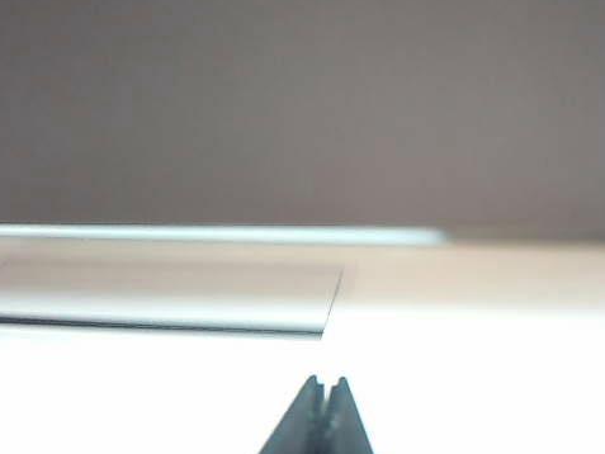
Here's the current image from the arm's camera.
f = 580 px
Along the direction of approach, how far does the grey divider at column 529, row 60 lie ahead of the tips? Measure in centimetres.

39 centimetres

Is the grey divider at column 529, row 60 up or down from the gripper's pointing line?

Down

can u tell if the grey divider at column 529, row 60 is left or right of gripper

Right

